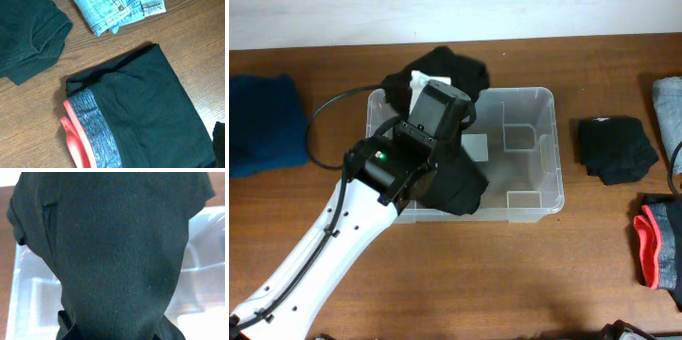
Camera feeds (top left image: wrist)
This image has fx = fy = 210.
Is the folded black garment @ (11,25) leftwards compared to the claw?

Yep

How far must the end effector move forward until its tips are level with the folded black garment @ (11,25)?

Still 25.7 cm.

